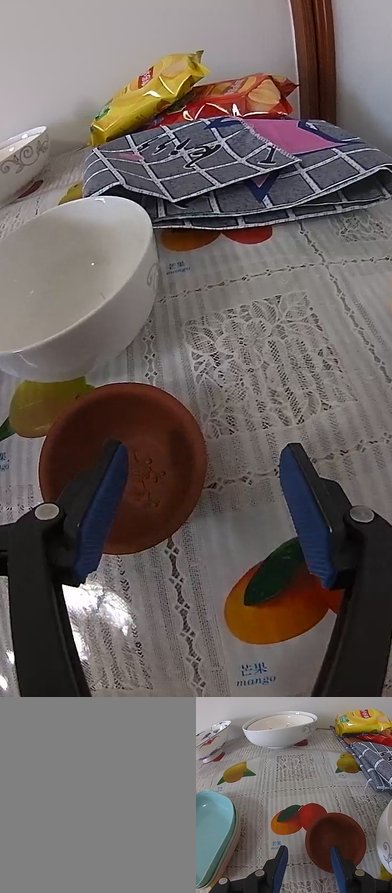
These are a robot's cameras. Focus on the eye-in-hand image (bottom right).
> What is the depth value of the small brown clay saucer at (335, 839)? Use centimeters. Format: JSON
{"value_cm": 13.8}
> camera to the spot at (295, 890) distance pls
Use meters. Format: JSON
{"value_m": 0.118}
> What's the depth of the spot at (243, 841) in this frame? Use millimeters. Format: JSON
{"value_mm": 162}
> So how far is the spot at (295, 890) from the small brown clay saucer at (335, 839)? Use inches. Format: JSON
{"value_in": 3.1}
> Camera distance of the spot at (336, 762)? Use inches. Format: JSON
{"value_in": 10.2}
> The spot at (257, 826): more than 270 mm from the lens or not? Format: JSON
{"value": false}
